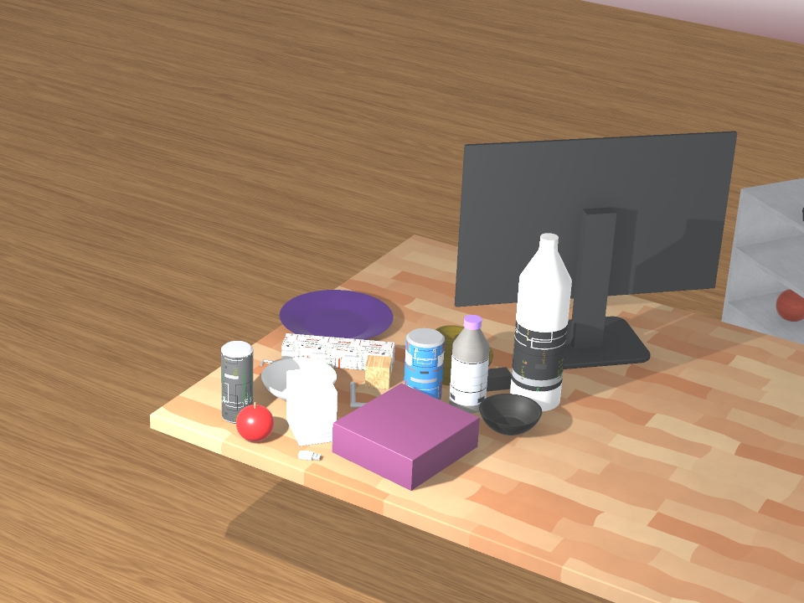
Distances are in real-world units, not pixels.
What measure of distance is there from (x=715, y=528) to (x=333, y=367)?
76.0 centimetres

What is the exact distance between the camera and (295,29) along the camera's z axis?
22.105ft

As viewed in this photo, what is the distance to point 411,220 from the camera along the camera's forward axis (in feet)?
16.55

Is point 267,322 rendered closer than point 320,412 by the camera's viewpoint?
No

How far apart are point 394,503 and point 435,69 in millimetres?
4053

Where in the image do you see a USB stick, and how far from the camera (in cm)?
(308, 456), 258.7 cm

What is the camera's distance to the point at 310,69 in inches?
247.60

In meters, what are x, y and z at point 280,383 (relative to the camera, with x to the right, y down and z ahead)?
(-0.212, 0.144, 2.792)

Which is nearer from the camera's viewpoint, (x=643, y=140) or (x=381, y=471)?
(x=381, y=471)

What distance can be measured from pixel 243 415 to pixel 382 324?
1.507ft

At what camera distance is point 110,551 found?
3443mm

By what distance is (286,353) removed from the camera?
2860 mm

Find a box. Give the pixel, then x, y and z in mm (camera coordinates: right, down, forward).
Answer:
[336, 350], at (-117, 87, 2847)

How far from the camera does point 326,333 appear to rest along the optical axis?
9.735ft

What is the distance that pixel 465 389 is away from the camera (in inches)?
107.11

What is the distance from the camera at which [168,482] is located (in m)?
3.69

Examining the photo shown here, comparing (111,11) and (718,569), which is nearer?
(718,569)

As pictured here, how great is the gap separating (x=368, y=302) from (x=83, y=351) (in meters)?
1.40

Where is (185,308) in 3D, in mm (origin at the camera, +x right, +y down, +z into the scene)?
(-602, 20, 4455)
